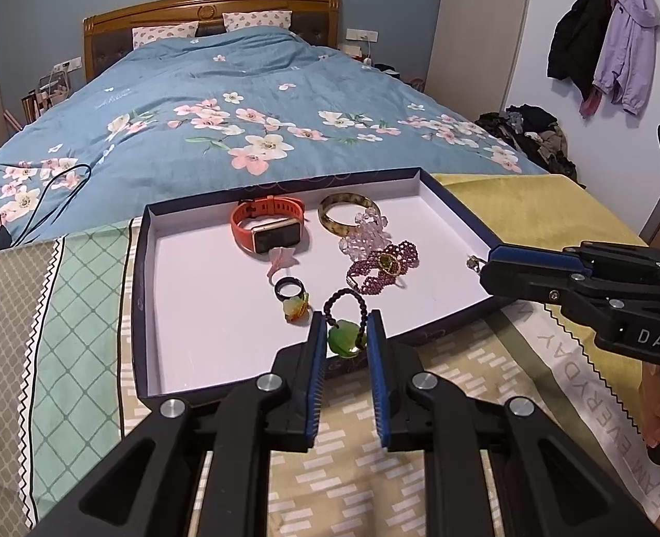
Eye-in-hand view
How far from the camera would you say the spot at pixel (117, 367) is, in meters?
The camera is 0.178 m from the spot at pixel (117, 367).
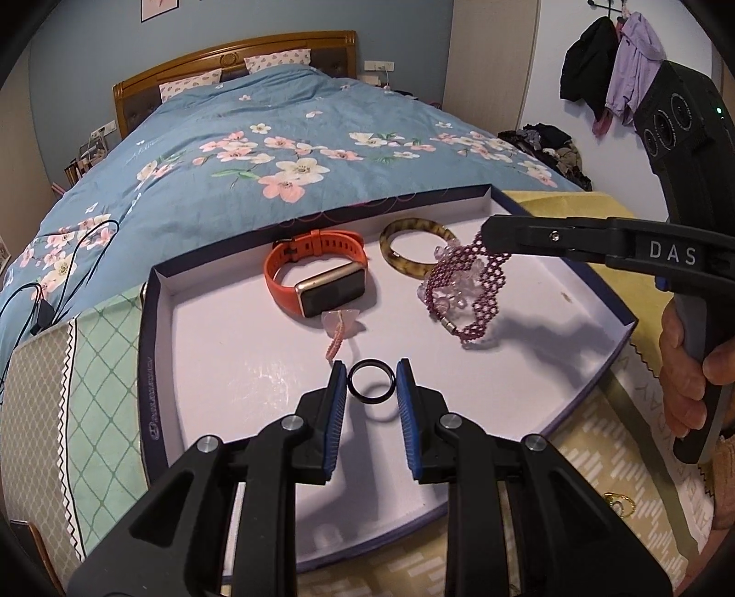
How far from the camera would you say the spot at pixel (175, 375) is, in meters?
The camera is 0.135 m from the spot at pixel (175, 375).
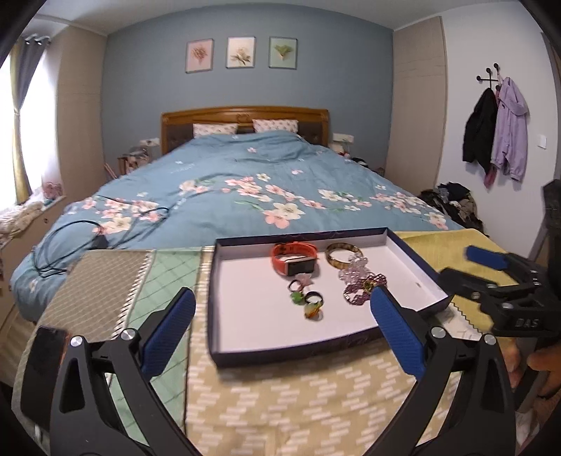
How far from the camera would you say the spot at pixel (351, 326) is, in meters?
The camera is 0.215 m from the spot at pixel (351, 326).
